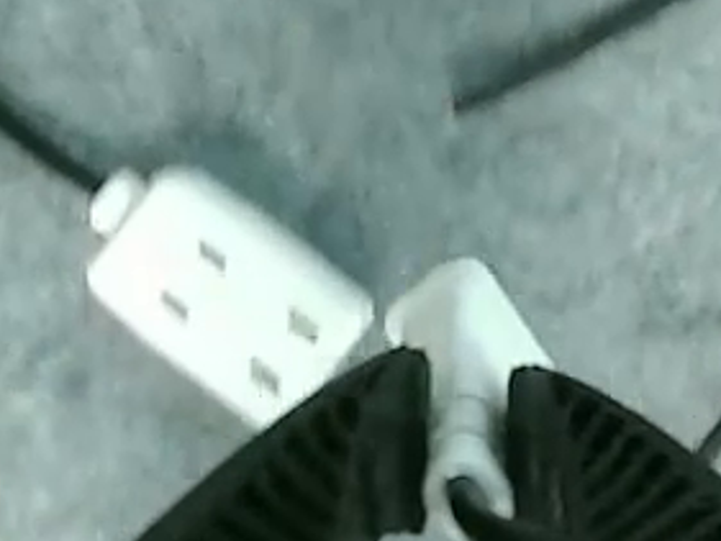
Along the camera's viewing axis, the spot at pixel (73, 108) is 25 centimetres out.
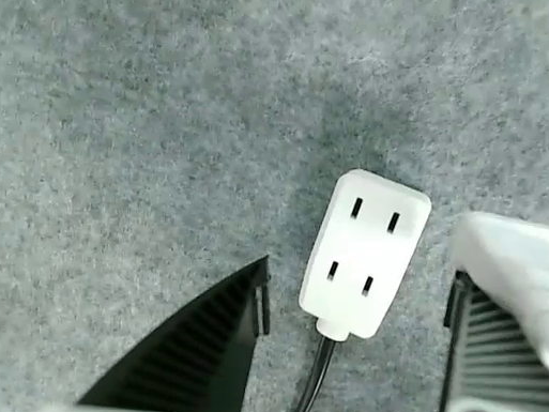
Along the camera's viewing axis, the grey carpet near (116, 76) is 21 centimetres out.
